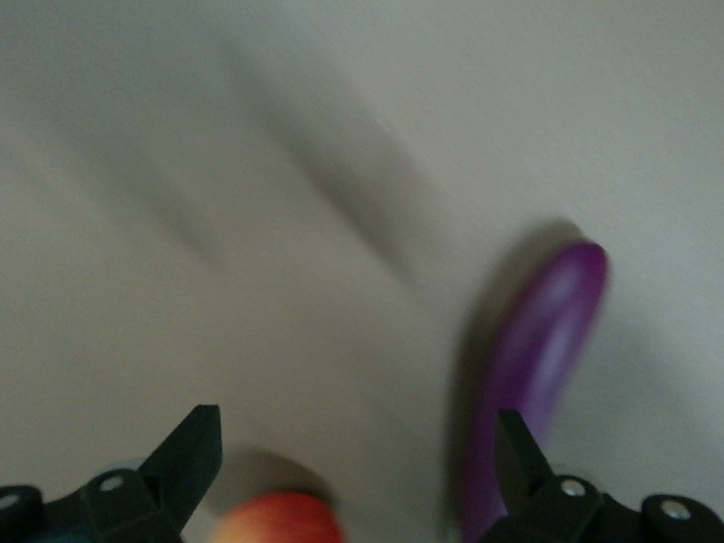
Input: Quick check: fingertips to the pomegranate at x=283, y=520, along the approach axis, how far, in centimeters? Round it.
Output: 8 centimeters
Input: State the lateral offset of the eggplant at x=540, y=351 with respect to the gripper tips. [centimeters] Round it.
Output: 8 centimeters right
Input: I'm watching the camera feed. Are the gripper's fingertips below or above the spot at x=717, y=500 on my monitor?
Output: above
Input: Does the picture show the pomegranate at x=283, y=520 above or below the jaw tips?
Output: below
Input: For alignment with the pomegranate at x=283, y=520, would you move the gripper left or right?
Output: left
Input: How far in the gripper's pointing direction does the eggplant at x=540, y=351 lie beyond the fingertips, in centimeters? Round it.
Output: 5 centimeters
